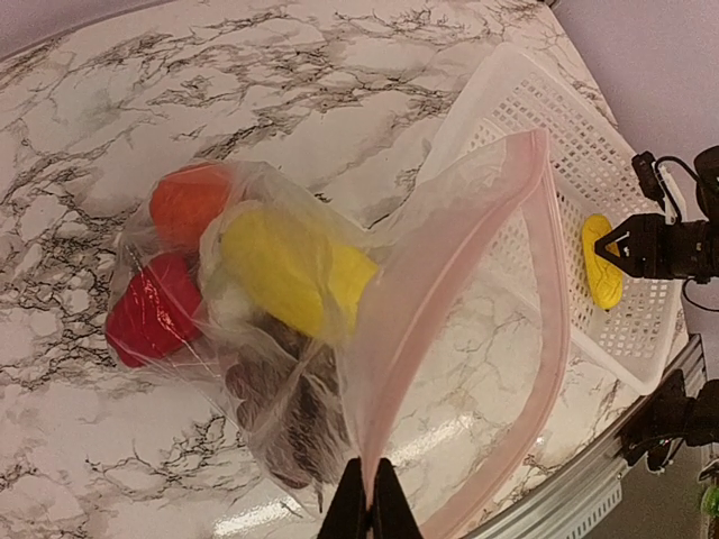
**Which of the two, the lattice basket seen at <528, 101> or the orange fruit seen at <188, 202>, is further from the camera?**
the lattice basket

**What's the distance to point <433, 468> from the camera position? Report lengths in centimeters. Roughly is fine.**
34 cm

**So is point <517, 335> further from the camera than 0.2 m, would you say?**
yes

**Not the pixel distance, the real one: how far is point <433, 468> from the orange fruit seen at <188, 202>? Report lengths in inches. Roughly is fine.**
13 in

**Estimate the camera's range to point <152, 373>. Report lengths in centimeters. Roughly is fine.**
28 cm

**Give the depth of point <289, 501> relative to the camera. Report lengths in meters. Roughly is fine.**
0.30 m

